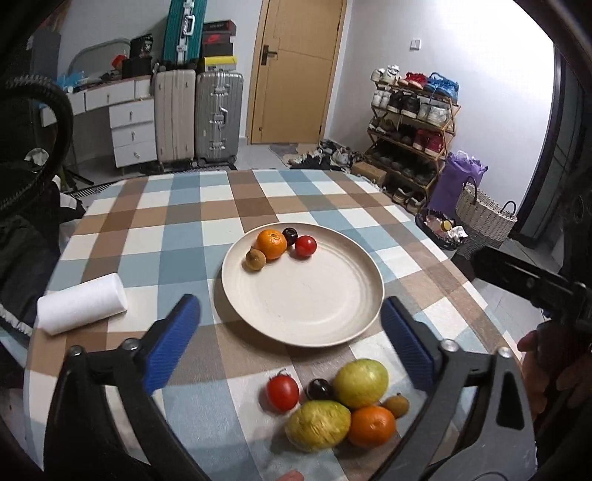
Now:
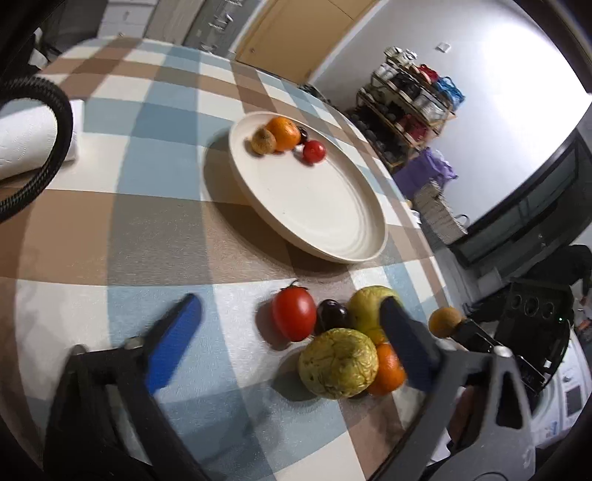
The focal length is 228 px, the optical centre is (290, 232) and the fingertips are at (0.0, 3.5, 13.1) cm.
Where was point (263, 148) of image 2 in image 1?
[256, 266]
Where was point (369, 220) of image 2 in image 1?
[371, 288]
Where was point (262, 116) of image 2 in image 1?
[251, 235]
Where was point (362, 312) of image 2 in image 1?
[341, 387]
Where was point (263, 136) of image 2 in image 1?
[251, 257]
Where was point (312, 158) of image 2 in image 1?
[304, 253]
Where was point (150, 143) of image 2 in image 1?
[172, 287]
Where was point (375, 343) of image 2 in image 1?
[350, 408]
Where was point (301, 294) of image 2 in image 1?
[286, 381]
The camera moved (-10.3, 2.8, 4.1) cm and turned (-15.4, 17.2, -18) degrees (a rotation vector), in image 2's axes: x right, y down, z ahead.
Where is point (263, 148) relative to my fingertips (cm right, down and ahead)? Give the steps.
Same point in image 1: (256, 266)
Lens distortion: small
With the camera's turn undone = (256, 266) rotated by (15.4, -17.2, 18) degrees = (181, 180)
Disparity in x = 181 - 263 = -82 px
Pixels from centre = 181 - 290 = -109 px
Depth = (focal length * move right - pixels from centre * move ahead) / disparity = (228 * (-10.3) - (-109) * 4.1) / (-82) = (-2348.4 - (-446.9)) / (-82) = -1901.5 / (-82) = 23.2 cm
Right of the camera: about -2.8 cm
Down from the camera: about -9.0 cm
From the fingertips = (right, down, depth) - fingertips = (-2.8, -9.0, 23.2) - (0.0, 3.5, 13.1) = (-2.8, -12.5, 10.1) cm
Would closing now pinch that exact spot? no
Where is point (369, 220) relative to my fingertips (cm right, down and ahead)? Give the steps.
Same point in image 1: (371, 288)
Lens distortion: small
With the camera's turn undone = (371, 288) rotated by (15.4, -17.2, 18) degrees = (289, 235)
Disparity in x = 289 - 369 = -80 px
Pixels from centre = 289 - 290 = -1 px
Depth = (focal length * move right - pixels from centre * move ahead) / disparity = (228 * (-10.3) - (-1) * 4.1) / (-80) = (-2348.4 - (-4.1)) / (-80) = -2344.3 / (-80) = 29.3 cm
Right of the camera: about 10.6 cm
Down from the camera: about -1.5 cm
From the fingertips = (right, down, depth) - fingertips = (10.6, -1.5, 29.3) - (0.0, 3.5, 13.1) = (10.6, -5.0, 16.2) cm
Would closing now pinch that exact spot? no
